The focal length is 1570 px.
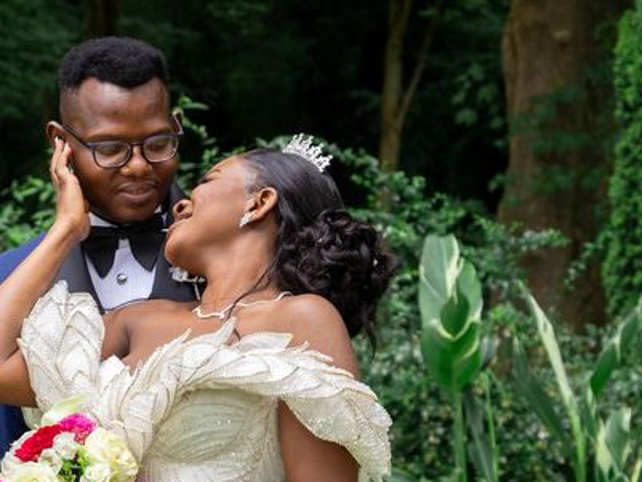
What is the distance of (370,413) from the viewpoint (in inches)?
104

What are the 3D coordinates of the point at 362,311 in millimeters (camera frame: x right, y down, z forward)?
(76, 129, 2876)

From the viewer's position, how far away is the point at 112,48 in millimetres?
3178

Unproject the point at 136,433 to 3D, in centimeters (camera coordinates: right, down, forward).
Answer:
(-31, 32, 264)

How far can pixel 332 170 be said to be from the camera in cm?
1346

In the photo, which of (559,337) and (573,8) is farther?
(573,8)

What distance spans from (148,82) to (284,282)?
59 centimetres

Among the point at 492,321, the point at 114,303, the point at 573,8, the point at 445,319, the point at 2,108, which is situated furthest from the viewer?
the point at 2,108

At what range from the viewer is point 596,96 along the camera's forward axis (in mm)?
11700

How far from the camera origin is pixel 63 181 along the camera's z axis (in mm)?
3060

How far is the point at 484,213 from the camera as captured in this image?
1484cm

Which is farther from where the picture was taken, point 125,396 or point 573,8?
point 573,8

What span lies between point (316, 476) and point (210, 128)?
16085 millimetres

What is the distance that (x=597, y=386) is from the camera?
502 cm

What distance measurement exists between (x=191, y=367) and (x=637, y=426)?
4.49 meters

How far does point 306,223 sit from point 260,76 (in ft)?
50.9

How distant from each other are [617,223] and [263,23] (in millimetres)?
11453

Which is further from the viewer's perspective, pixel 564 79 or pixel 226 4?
pixel 226 4

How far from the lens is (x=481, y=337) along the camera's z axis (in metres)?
5.63

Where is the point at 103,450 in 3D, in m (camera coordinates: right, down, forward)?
(-0.35, 0.34, 2.54)

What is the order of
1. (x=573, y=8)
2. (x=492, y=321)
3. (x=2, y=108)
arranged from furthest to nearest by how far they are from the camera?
1. (x=2, y=108)
2. (x=573, y=8)
3. (x=492, y=321)

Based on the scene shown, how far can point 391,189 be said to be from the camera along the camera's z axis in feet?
23.3

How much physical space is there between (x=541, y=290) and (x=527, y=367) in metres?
6.05
